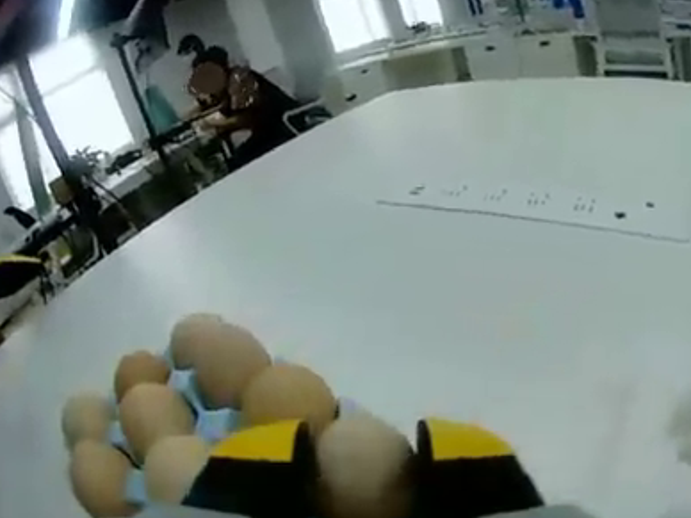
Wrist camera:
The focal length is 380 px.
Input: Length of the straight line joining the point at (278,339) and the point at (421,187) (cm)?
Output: ~21.8 centimeters
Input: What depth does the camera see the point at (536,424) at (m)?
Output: ~0.135 meters
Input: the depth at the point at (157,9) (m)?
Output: ~1.212 meters
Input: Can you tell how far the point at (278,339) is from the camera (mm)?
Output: ~244 millimeters
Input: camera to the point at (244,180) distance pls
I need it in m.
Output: ~0.640 meters
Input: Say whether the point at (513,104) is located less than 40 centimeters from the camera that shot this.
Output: no
